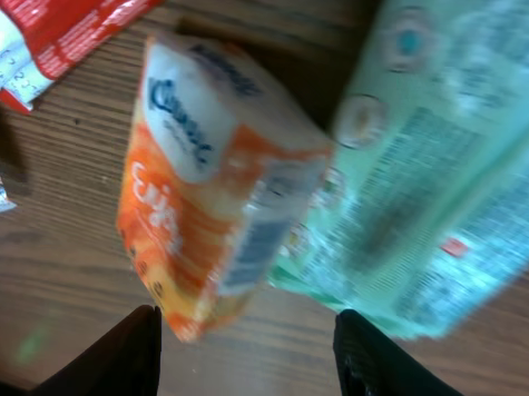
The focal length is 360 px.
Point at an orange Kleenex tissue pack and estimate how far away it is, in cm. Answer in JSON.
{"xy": [227, 158], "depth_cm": 7.6}
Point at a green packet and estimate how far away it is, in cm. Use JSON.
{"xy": [468, 178], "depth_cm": 8.6}
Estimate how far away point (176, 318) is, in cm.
10.8
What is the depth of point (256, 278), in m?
0.100
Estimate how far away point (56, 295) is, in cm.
20.8
